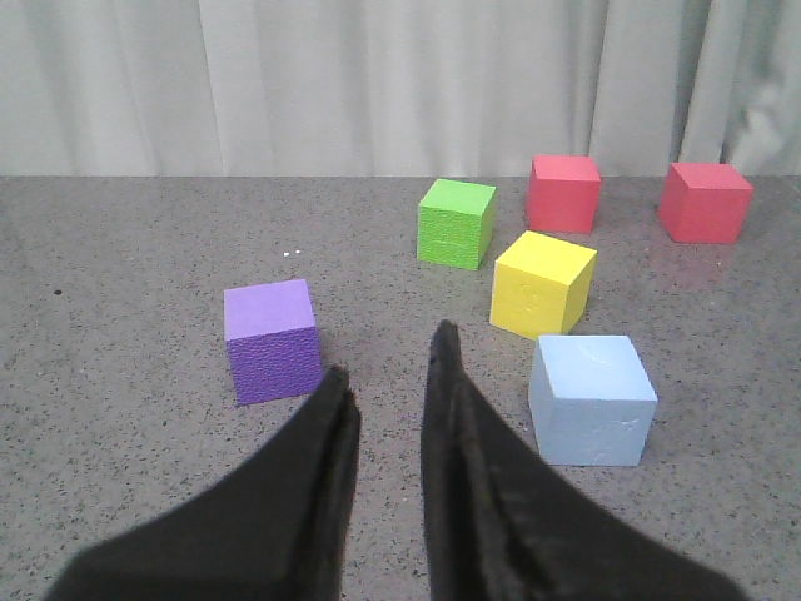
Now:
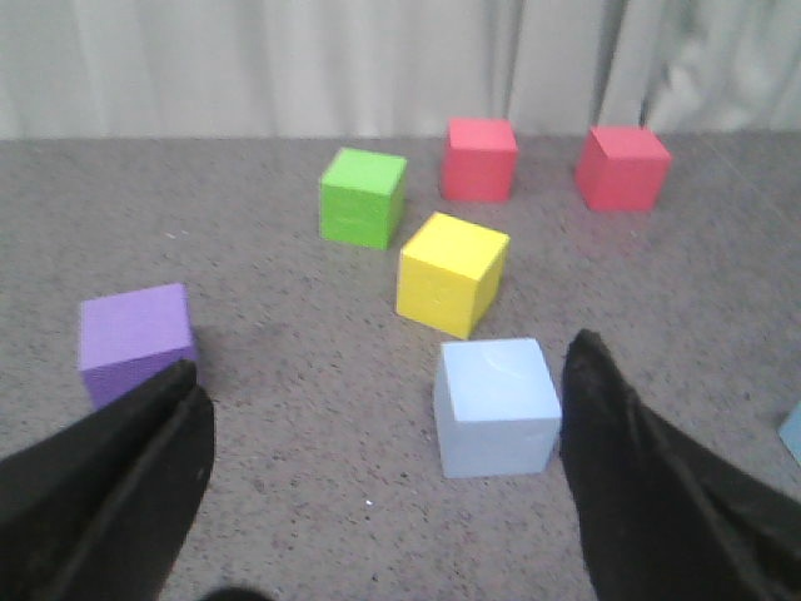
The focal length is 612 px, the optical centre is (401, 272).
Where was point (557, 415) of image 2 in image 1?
[653, 399]
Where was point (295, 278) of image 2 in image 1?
[396, 291]
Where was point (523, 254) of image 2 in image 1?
[610, 279]
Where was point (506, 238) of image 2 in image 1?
[595, 253]
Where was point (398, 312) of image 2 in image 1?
[491, 322]
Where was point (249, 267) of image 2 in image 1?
[355, 280]
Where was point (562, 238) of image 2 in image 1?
[647, 264]
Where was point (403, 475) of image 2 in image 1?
hidden
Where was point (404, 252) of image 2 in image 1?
[499, 261]
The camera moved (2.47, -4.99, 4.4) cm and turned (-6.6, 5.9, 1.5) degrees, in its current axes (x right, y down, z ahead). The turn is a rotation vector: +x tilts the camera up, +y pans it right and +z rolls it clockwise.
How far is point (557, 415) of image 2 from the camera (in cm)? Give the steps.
In image 1: (653, 399)
Lens distortion: small
Without the rotation = (653, 399) rotated by (6.6, -5.9, -1.5) degrees = (581, 318)
Parallax in y = 318 - 415 = -97 px
Pixels from centre = 318 - 272 = 46 px
Depth = (focal length * move down - pixels from centre * move ahead) / parallax = (612 * (-4.99) - 46 * 4.4) / (-97) = (-3053.88 - 202.4) / (-97) = -3256.28 / (-97) = 33.6 cm
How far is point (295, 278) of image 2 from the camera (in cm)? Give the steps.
In image 1: (396, 291)
Lens distortion: small
Without the rotation = (396, 291) rotated by (6.6, -5.9, -1.5) degrees = (332, 221)
Parallax in y = 221 - 278 = -57 px
Pixels from centre = 221 - 272 = -51 px
Depth = (focal length * move down - pixels from centre * move ahead) / parallax = (612 * (-4.99) - (-51) * 4.4) / (-57) = (-3053.88 - (-224.4)) / (-57) = -2829.48 / (-57) = 49.6 cm
